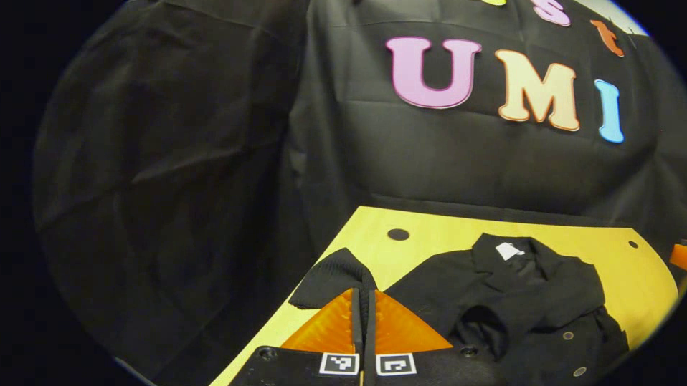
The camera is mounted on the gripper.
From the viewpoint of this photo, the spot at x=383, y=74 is 65.0 centimetres away.
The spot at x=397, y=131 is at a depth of 70.4 centimetres.
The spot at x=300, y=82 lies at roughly 71.8 centimetres from the camera.
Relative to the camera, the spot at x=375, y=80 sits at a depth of 66.7 centimetres.
